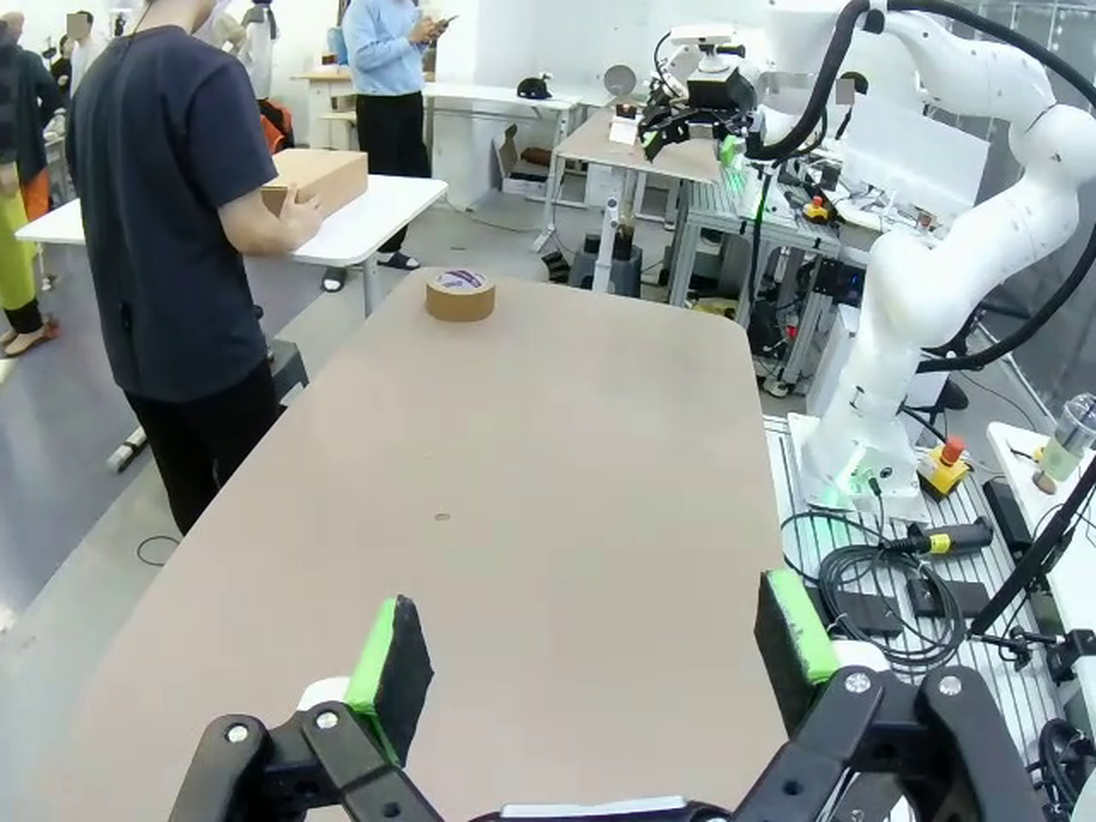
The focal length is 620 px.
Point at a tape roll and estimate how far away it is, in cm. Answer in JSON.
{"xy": [459, 297], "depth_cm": 91.8}
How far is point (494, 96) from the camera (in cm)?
321.4
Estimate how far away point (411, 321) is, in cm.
92.1
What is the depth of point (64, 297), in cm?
258.8
